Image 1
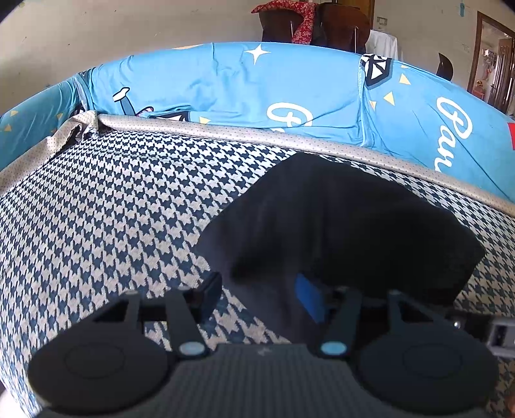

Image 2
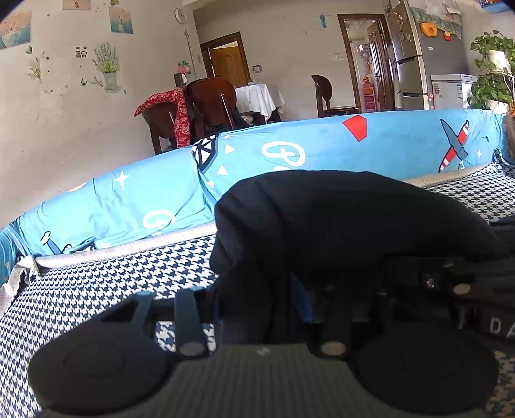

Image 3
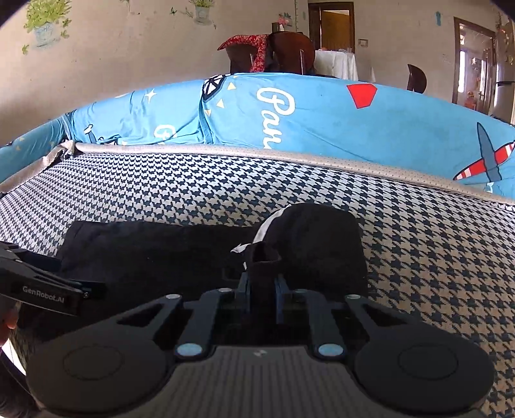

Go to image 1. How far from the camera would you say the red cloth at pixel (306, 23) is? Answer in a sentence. It's 1.026 m away.
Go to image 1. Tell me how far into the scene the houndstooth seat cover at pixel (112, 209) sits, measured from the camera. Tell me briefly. Estimated at 0.273 m.
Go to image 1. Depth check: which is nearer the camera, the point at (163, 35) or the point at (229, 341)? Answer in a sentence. It's the point at (229, 341).
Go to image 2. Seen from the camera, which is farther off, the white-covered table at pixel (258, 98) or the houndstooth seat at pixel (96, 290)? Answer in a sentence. The white-covered table is further.
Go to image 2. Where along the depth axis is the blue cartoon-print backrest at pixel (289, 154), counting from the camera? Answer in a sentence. The depth is 0.464 m.
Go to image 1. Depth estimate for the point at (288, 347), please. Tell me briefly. Roughly 0.060 m from the viewpoint.
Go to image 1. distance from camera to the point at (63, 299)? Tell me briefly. Somewhere near 0.174 m.
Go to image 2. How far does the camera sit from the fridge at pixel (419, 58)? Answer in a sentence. I'd say 1.350 m.
